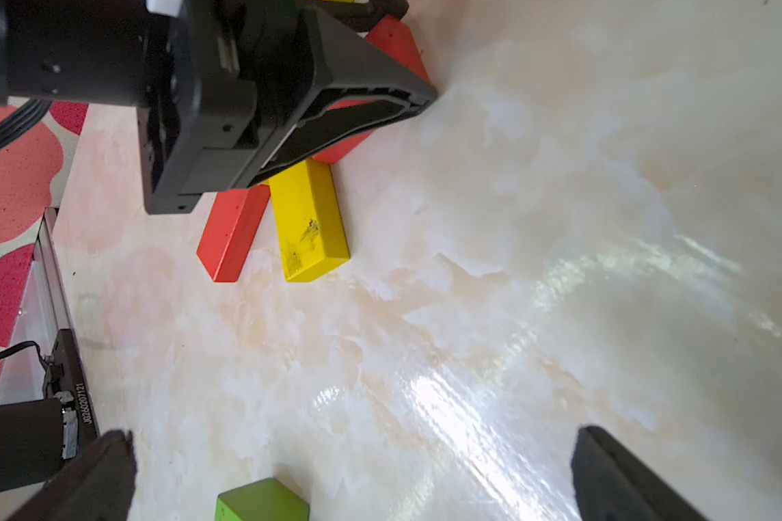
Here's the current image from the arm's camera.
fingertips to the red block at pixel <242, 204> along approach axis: 0.155m
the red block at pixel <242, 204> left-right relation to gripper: left
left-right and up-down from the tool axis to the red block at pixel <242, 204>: left by 0.058m and down by 0.026m
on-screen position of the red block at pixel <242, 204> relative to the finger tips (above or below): above
